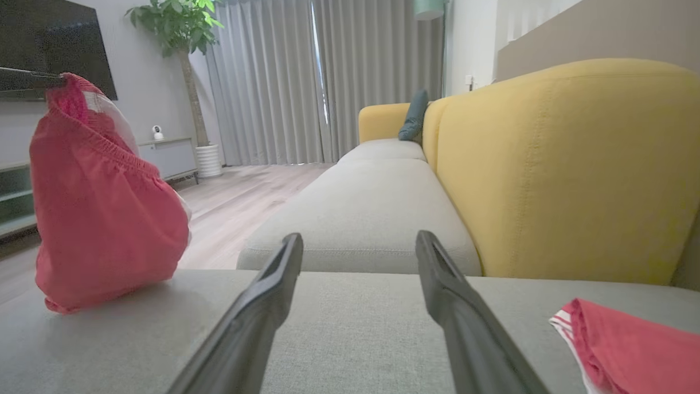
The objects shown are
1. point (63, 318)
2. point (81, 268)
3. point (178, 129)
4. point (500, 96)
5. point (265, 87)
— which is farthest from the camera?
point (265, 87)

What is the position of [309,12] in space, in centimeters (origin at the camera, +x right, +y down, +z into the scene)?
(-48.2, -218.9, 349.8)

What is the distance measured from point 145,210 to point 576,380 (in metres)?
0.49

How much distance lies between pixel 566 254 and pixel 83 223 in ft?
2.28

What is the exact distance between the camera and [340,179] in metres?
1.14

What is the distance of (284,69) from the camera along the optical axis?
3720 mm

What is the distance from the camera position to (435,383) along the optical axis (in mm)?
229

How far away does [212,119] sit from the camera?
12.826 feet

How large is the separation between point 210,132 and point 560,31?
3.81 metres

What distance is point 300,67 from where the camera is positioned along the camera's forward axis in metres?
3.68

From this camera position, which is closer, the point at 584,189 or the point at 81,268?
the point at 81,268

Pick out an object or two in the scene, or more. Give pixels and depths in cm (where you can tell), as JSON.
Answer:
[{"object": "dark television", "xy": [39, 40]}, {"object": "leafy plant", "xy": [178, 18], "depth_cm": 292.1}, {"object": "white ribbed pot", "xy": [209, 159], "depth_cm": 334.4}, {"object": "teal cushion", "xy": [414, 116], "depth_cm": 233.5}, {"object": "yellow backrest", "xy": [561, 160], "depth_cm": 43.5}]

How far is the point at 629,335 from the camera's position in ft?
0.74

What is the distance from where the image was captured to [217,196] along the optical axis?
98.88 inches

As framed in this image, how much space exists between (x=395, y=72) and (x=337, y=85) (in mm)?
728

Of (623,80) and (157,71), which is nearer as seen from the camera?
(623,80)

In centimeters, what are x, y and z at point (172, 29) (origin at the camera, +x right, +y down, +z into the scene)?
(-178.8, -168.5, 293.7)

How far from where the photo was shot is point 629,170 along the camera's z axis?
1.357 ft
